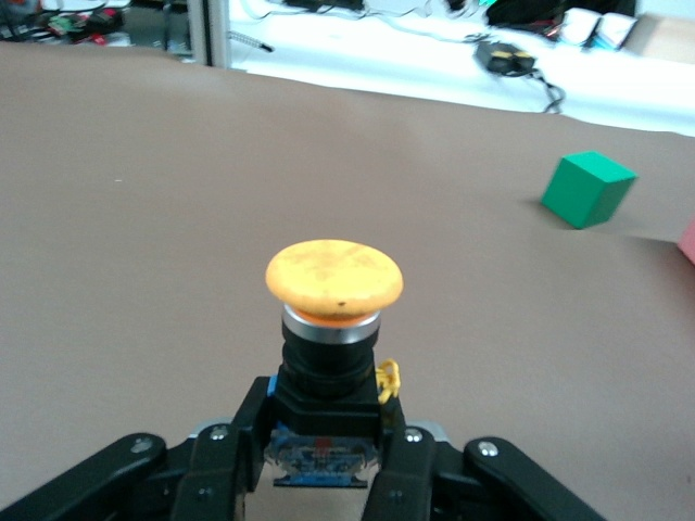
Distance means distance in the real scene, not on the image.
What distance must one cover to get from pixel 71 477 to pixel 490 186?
0.410 m

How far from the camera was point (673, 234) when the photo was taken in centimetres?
40.3

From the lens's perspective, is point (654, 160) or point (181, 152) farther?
point (654, 160)

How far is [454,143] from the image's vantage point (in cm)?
49.8

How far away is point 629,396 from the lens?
0.247 metres

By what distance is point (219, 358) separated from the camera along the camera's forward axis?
22.8 cm

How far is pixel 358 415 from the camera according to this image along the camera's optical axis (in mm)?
122

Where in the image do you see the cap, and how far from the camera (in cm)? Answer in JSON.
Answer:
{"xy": [335, 275], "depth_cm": 11.4}

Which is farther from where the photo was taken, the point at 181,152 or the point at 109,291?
the point at 181,152

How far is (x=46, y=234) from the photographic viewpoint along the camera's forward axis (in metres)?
0.284

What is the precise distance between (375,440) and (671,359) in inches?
9.95

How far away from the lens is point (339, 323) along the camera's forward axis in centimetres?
11.1

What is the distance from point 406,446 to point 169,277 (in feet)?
0.682

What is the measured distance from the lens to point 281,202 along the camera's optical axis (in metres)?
0.353

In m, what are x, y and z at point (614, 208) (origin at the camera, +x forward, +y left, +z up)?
(0.392, -0.247, 0.053)

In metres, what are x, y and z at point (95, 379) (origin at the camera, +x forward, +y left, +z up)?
(0.209, 0.128, -0.057)

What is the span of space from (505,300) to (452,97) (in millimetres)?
450

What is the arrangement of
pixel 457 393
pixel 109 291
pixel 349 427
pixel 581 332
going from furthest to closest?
pixel 581 332 → pixel 109 291 → pixel 457 393 → pixel 349 427
